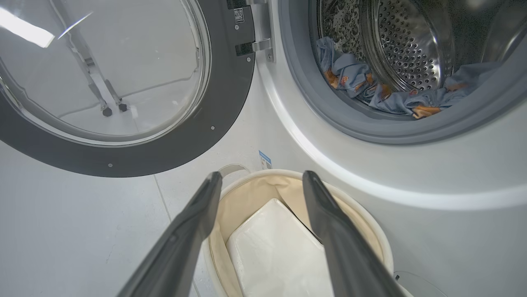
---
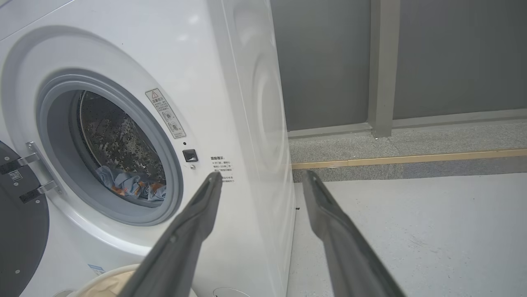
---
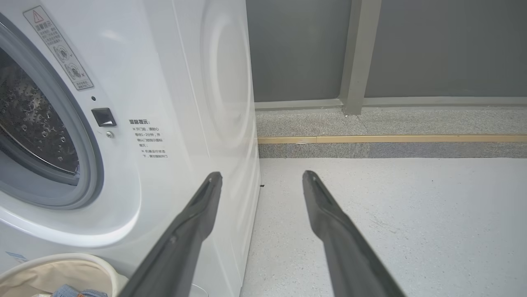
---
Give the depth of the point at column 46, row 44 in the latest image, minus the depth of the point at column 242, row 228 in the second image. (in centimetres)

-17.4 cm.

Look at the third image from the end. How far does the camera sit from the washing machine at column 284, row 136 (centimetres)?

45.4 cm.

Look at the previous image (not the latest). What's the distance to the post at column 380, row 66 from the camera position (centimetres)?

96.2 cm.

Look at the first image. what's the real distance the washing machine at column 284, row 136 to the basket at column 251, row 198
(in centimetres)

15.5 cm.

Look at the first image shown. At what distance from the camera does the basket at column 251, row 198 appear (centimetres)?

44.5 cm.

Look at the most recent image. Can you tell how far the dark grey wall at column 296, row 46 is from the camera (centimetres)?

100.7 cm.

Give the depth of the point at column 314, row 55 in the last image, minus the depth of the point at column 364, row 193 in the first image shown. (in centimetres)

70.3 cm.

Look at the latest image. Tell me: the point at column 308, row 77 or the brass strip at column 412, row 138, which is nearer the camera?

The brass strip at column 412, row 138.

